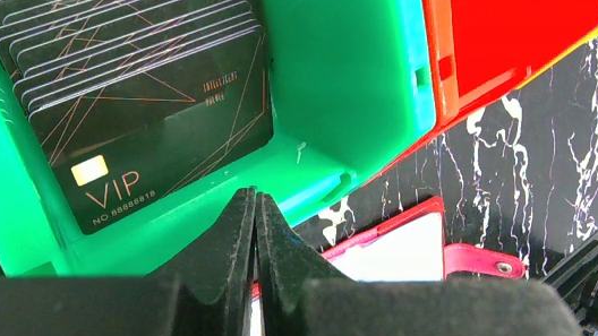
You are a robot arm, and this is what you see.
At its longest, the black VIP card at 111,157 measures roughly 9 cm.
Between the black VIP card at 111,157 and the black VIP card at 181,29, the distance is 5 cm.
